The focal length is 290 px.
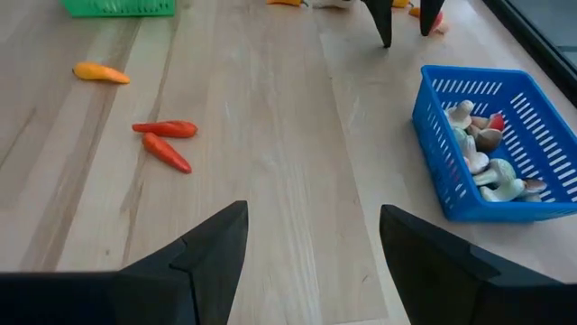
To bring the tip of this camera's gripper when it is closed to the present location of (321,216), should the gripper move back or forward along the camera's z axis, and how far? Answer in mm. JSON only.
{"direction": "forward", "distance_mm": 137}

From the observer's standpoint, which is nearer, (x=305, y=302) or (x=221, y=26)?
(x=305, y=302)

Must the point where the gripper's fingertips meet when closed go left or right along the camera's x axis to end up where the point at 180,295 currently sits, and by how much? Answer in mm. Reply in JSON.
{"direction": "left", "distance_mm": 30}

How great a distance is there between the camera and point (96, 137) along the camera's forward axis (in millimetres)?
272

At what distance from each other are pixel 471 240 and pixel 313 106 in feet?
0.638

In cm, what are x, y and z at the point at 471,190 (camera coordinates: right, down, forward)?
(13.1, 2.0, 21.0)

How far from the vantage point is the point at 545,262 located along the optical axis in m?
0.240

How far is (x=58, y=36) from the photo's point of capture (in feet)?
1.145

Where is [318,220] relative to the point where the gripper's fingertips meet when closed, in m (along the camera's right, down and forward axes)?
(0.013, 0.029, 0.135)

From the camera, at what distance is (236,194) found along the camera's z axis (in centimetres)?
25.1

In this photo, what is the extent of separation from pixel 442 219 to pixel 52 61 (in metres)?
0.436

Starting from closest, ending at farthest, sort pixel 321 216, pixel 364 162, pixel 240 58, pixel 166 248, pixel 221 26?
pixel 166 248, pixel 321 216, pixel 364 162, pixel 240 58, pixel 221 26

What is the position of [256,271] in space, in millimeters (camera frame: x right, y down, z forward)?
(-25, 80, 217)

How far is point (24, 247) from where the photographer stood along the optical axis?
0.695 feet

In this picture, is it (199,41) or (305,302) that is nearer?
(305,302)

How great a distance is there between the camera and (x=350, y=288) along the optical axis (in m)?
0.215

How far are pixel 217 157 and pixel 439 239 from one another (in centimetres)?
22.3

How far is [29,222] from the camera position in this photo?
0.222 m

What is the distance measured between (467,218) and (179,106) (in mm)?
288

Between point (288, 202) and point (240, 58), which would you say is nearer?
point (288, 202)

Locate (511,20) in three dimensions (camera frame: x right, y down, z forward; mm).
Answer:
(340, -220, 445)

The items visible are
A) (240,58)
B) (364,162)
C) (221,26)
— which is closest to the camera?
(364,162)

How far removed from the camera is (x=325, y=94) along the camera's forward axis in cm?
33.1

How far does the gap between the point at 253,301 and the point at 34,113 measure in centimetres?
27.8

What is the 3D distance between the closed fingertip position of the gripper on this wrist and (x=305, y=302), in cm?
12.7

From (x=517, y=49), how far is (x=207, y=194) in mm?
476

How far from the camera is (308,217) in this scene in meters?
0.245
